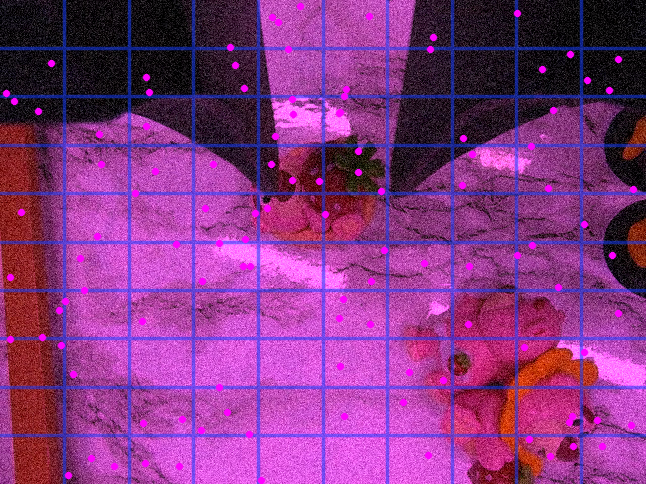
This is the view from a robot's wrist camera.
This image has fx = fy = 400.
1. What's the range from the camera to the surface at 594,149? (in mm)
190 mm
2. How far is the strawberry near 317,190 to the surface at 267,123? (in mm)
40 mm
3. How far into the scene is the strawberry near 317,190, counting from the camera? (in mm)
151 mm
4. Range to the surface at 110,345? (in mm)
229 mm
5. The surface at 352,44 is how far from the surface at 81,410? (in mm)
262 mm
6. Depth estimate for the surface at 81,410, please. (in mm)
229 mm
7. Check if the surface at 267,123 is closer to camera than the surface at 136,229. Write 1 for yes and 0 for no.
1
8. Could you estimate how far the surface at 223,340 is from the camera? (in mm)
216 mm
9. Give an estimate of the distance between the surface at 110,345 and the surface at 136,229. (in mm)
69 mm
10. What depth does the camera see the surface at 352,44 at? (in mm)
219 mm
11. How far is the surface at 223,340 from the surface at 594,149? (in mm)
212 mm
